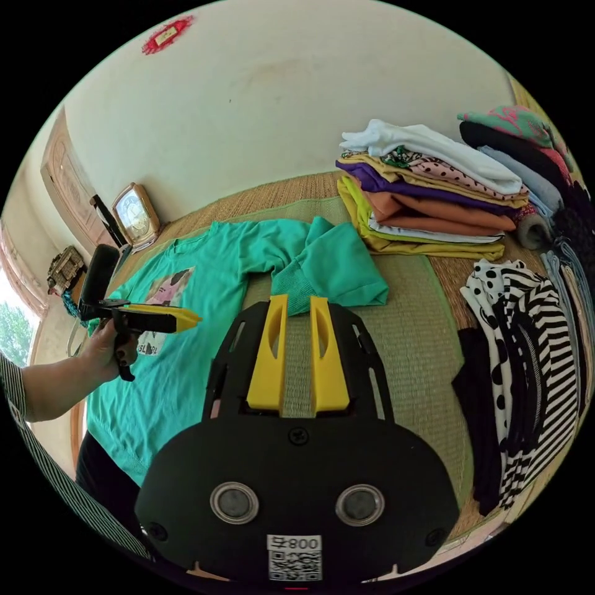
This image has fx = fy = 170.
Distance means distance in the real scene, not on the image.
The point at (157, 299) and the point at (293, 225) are 18.1 inches apart.
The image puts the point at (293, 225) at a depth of 16.2 inches.
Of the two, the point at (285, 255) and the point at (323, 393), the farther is the point at (285, 255).
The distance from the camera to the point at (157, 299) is 16.9 inches.
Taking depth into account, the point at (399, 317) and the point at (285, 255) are 9.9 inches apart.
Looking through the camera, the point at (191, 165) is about 23.4 inches away.
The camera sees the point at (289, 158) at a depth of 23.7 inches.
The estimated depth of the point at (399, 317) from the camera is 9.3 inches.
